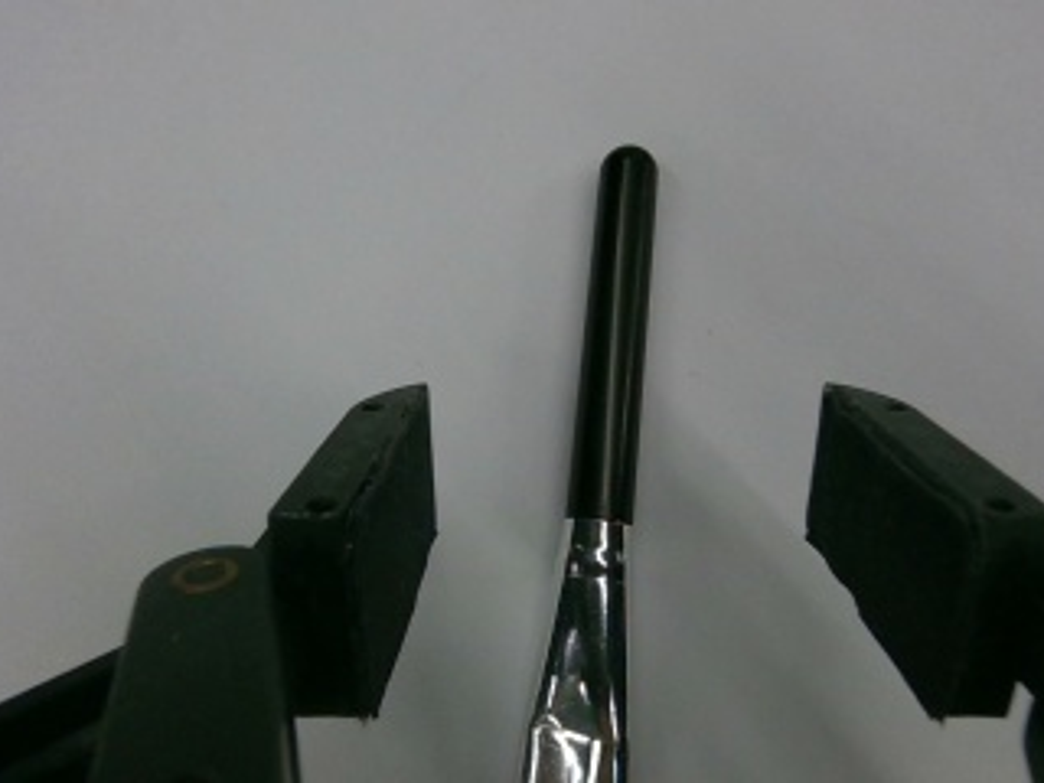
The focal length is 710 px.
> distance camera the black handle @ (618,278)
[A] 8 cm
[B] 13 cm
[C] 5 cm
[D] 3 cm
[B] 13 cm
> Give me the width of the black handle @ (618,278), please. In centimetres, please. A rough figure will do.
1 cm
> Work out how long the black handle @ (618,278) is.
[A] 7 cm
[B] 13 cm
[A] 7 cm
